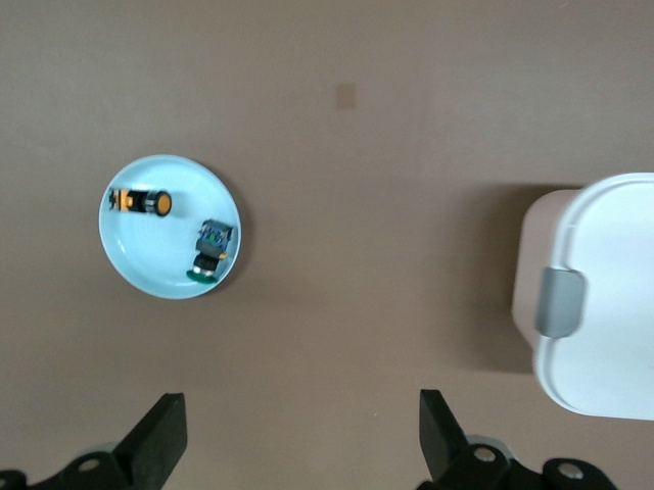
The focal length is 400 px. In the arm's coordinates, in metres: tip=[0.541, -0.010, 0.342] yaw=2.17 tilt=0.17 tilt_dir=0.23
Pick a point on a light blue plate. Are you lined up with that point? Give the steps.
Light blue plate: at (148, 247)
Spot straight below the gripper: (338, 230)
Gap right in the image ~ -0.254 m
Gap up in the image ~ -0.019 m
Image right, in the arm's axes = (cos(yaw), sin(yaw)) = (cos(2.17), sin(2.17)) = (-0.564, 0.826)
Image up, in the arm's axes = (-sin(yaw), cos(yaw)) = (-0.826, -0.564)
Move = gap right * image right + gap up * image up = -0.254 * (-0.564, 0.826) + (-0.019) * (-0.826, -0.564) = (0.159, -0.199) m
Goal = tip + move = (0.541, -0.010) + (0.159, -0.199) = (0.700, -0.209) m
Distance to move = sqrt(0.159**2 + (-0.199)**2) = 0.255 m
Lined up (within 0.02 m)? 0.255 >= 0.02, so no
